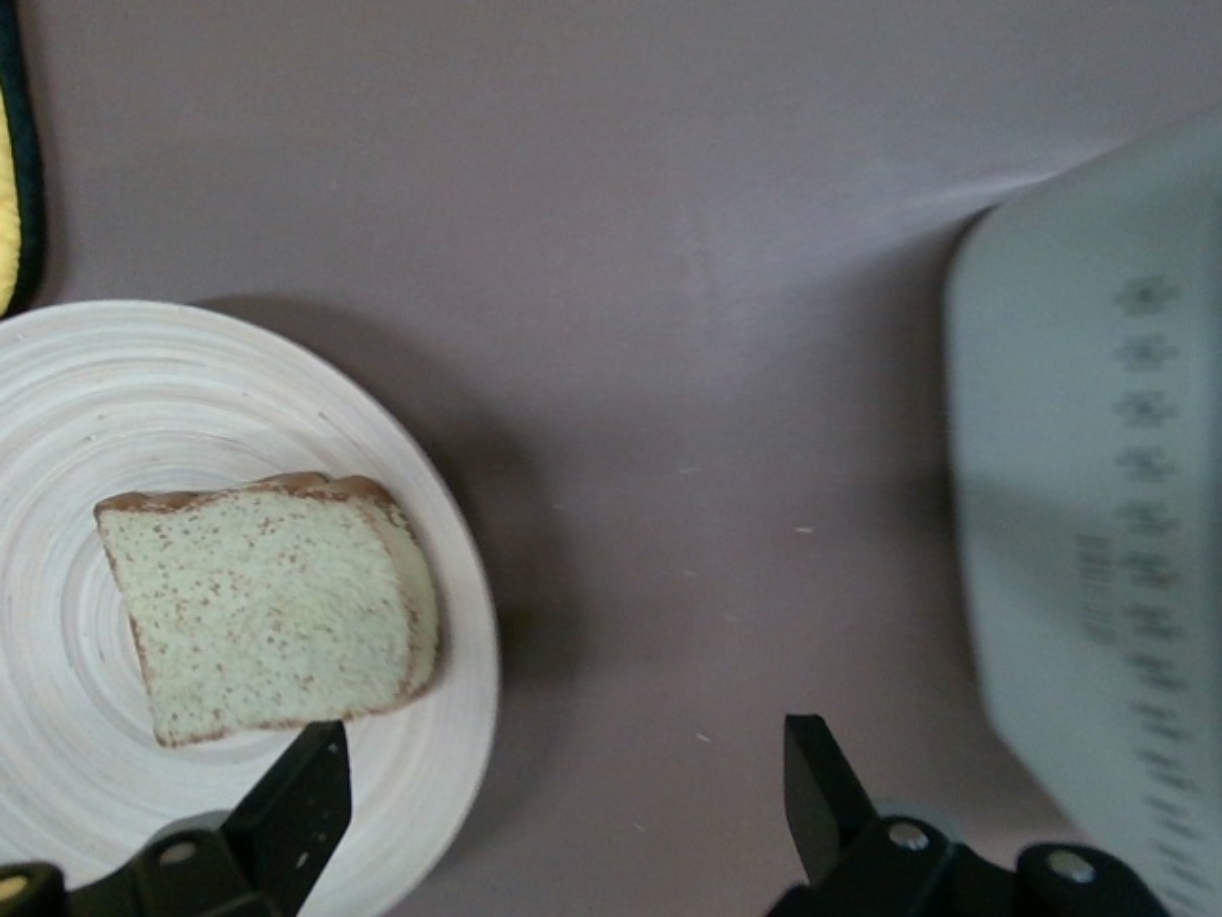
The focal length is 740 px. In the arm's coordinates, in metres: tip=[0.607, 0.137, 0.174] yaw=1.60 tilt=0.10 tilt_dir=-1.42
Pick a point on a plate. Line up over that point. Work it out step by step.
Plate: pixel (125, 396)
Spot straight below the gripper: (624, 543)
Offset right in the picture ≈ -0.210 m
Offset up in the picture ≈ 0.071 m
Picture right, in the arm's axes = (cos(yaw), sin(yaw)) = (cos(1.60), sin(1.60)) = (-0.029, 1.000)
Picture up, in the arm's axes = (-sin(yaw), cos(yaw)) = (-1.000, -0.029)
Move = offset right × picture right + offset up × picture up = -0.210 × (-0.029, 1.000) + 0.071 × (-1.000, -0.029) = (-0.065, -0.212) m
Goal = tip + move = (0.607, 0.137) + (-0.065, -0.212) = (0.542, -0.075) m
Length of the move = √((-0.065)² + (-0.212)²) = 0.222 m
Already lined up (within 0.02 m)? 0.222 ≥ 0.02, so no
